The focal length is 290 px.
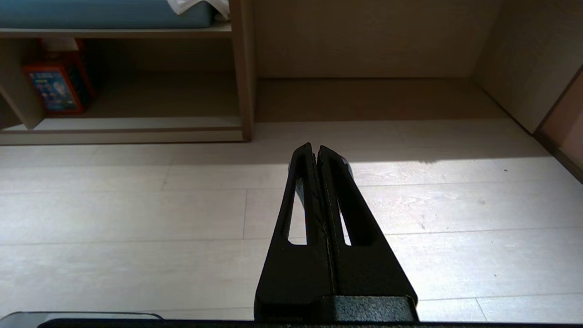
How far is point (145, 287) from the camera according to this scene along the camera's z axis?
2.427 feet

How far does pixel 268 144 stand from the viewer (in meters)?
1.171

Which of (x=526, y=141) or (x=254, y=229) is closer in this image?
(x=254, y=229)

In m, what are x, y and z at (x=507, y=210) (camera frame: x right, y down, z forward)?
(0.699, 0.149, 0.945)

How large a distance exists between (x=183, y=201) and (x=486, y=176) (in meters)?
1.065

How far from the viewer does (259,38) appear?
1416mm

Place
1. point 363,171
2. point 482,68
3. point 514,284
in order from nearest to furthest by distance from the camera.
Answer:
point 514,284
point 363,171
point 482,68

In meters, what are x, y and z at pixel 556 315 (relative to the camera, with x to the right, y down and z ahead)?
(0.644, 0.369, 0.707)

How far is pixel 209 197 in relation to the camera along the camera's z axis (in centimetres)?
96.4

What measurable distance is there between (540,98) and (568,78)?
4.89 inches

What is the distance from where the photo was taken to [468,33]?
143.8cm

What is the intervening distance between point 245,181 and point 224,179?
0.251ft

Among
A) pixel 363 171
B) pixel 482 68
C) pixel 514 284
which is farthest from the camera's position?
pixel 482 68

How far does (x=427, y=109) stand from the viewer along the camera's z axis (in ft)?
4.509

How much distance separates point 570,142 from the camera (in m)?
1.078

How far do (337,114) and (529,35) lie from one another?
86.7cm

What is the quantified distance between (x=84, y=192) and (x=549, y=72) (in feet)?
5.825

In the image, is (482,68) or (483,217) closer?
(483,217)

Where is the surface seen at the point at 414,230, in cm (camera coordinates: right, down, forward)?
(36.9, 20.0, 88.4)

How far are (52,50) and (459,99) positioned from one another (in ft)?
5.868

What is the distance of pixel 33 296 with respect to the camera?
0.717m

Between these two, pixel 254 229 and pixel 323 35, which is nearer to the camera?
pixel 254 229

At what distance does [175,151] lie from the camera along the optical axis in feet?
3.700
